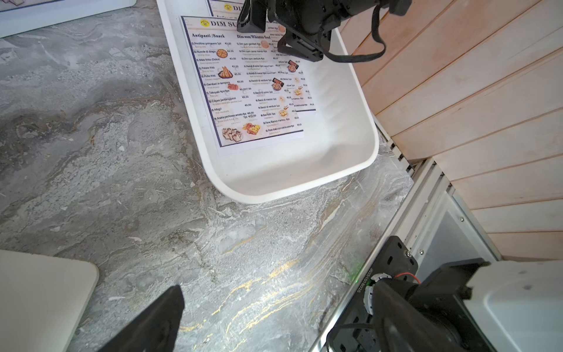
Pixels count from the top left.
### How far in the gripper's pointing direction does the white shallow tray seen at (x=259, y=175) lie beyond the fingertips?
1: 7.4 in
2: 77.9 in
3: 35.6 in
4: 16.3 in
1

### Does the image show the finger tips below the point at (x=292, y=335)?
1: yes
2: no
2

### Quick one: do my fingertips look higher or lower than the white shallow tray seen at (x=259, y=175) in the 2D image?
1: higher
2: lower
2

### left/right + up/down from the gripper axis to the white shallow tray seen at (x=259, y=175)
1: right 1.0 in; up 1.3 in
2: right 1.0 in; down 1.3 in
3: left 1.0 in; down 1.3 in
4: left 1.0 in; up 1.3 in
3

